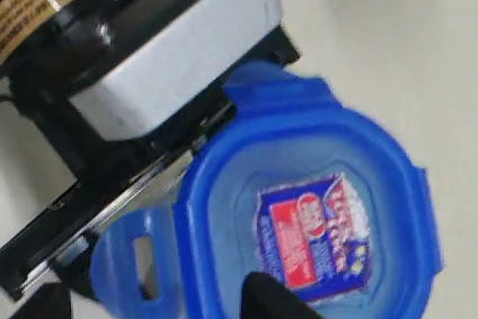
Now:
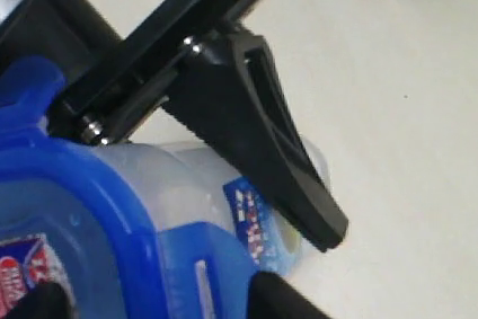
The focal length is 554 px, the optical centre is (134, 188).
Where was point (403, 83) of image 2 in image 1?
hidden
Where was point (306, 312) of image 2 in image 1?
on the gripper
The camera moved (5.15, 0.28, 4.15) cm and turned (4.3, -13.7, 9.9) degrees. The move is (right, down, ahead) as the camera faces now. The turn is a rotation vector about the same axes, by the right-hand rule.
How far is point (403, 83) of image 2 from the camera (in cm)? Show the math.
Same point in image 1: hidden, so can't triangulate
Depth ≈ 29.7 cm
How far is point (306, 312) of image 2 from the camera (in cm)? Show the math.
Same point in image 1: it moves with the camera, so can't triangulate
Depth ≈ 9.7 cm
